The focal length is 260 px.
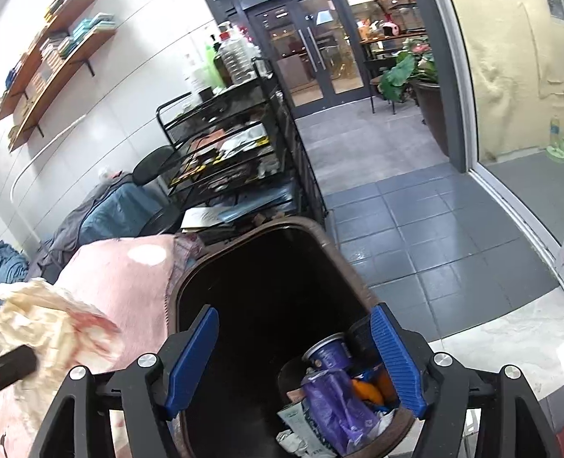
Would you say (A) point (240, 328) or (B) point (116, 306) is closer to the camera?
(B) point (116, 306)

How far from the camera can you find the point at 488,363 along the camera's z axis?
1.716 feet

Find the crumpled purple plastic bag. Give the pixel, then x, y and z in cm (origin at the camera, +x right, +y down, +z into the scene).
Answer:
(335, 410), at (7.3, 25.7, 30.2)

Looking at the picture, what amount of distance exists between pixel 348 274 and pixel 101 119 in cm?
158.7

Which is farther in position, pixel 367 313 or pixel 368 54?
pixel 368 54

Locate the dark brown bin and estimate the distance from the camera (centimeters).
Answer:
[188,448], 14.8 centimeters

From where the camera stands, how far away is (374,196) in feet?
4.740

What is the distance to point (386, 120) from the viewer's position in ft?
8.603

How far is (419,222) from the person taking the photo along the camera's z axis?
112.8 centimetres

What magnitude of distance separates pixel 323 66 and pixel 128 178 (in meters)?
3.585

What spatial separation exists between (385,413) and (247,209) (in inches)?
23.76

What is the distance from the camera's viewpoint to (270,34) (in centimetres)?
330.5

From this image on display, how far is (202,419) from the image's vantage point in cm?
20.0

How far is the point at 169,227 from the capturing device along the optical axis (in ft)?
3.447

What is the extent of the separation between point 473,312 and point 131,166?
5.890 ft

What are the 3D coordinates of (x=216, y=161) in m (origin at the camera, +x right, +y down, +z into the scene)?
(-0.167, -0.172, 0.637)

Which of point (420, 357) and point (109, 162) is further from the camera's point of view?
point (109, 162)

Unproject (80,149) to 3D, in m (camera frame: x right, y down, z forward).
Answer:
(-1.292, -0.526, 1.252)

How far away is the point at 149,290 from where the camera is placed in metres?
0.328
